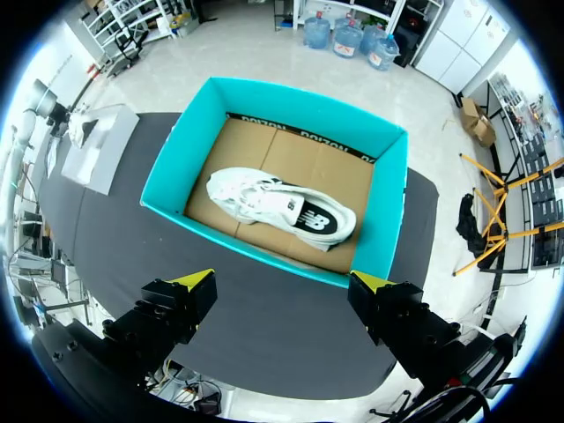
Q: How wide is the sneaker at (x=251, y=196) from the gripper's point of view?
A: 73 millimetres
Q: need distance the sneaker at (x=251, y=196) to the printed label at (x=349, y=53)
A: 2044 millimetres
